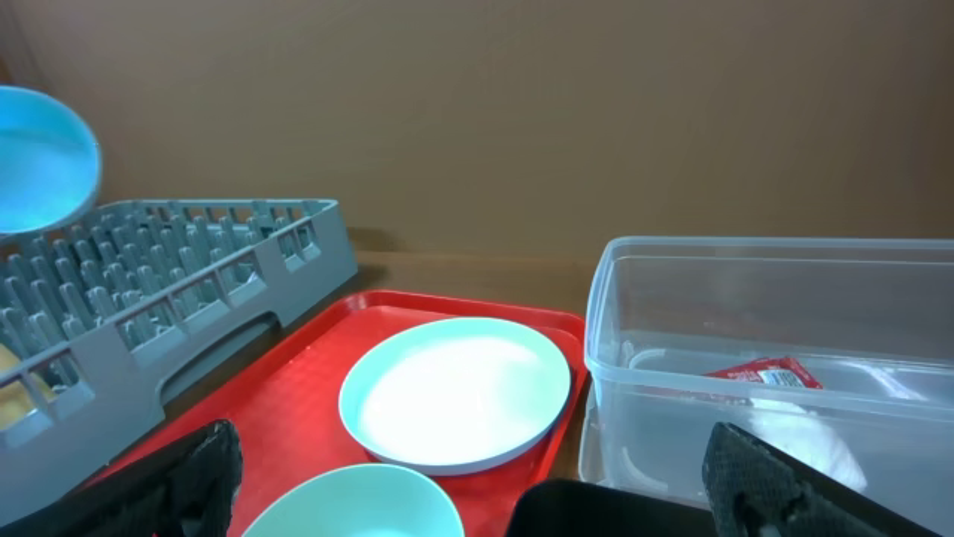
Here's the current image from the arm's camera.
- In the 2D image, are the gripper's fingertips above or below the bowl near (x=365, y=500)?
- The gripper's fingertips appear above the bowl near (x=365, y=500) in the 2D image.
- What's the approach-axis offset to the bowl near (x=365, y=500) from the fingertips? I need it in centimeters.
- Ignoring sideways offset, the bowl near (x=365, y=500) is ahead of the fingertips along the tool axis by 12.4 centimetres.
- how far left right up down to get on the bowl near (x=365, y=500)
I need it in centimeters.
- For a straight-on approach to the bowl near (x=365, y=500), shift the end effector 6.2 centimetres to the left and 16.6 centimetres down.
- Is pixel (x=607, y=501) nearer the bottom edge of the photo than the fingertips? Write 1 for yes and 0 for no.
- 1.
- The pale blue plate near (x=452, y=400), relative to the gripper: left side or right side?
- Relative to my fingers, the pale blue plate near (x=452, y=400) is on my left.
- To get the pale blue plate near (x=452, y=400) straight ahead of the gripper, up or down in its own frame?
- For pointing at the pale blue plate near (x=452, y=400), the required vertical shift in the gripper's own frame is down.
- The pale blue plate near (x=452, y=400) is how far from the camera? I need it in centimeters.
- The pale blue plate near (x=452, y=400) is at a depth of 39.0 centimetres.
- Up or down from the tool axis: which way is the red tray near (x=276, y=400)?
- For pointing at the red tray near (x=276, y=400), the required vertical shift in the tool frame is down.
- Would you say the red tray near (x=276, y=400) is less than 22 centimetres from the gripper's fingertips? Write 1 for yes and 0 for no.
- 0
